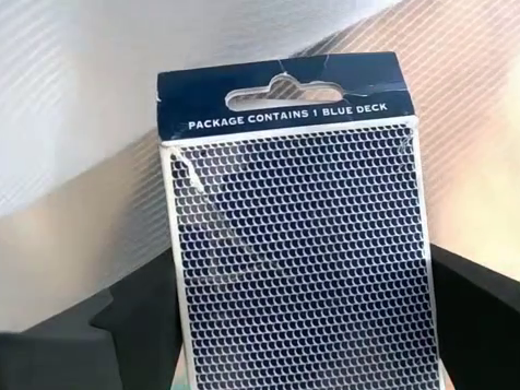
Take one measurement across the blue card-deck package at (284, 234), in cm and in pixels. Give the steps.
Actual size ≈ 6.8 cm
Endpoints: (172, 247), (425, 218)
Apparent size = √((425 - 172)² + (247 - 218)²) = 255 px
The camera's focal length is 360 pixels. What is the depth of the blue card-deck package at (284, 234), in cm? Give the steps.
Distance from the camera = focal length × actual size / apparent size = 360 × 6.8 / 255 = 9.6 cm
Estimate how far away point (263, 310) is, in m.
0.095
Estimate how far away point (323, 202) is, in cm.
9.7
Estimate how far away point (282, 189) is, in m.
0.096
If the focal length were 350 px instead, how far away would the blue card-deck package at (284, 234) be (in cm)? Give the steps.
Distance from the camera = focal length × actual size / apparent size = 350 × 6.8 / 255 = 9.3 cm
